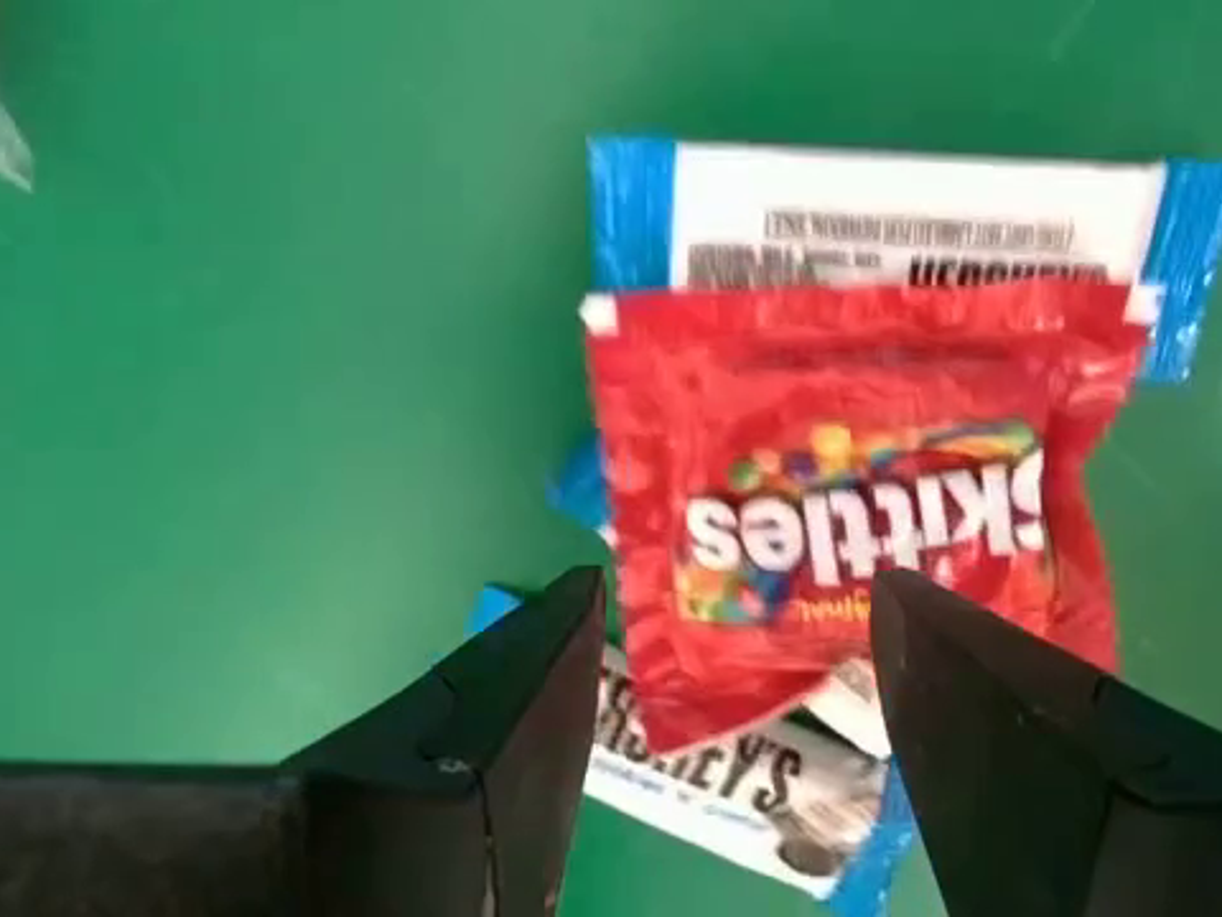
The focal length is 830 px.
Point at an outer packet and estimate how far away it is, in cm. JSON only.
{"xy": [782, 773], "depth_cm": 16.4}
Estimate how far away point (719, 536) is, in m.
0.145
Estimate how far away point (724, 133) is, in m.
0.129
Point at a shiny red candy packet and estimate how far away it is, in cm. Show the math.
Position in the image: (849, 429)
Edges: (613, 525), (1079, 476)
Apparent size = √((1079 - 613)² + (525 - 476)²) = 469 px
Real size ≈ 8.0 cm
Distance from the camera = focal length · real size / apparent size = 830 · 8.0 / 469 = 14.2 cm
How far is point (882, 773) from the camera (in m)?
0.162
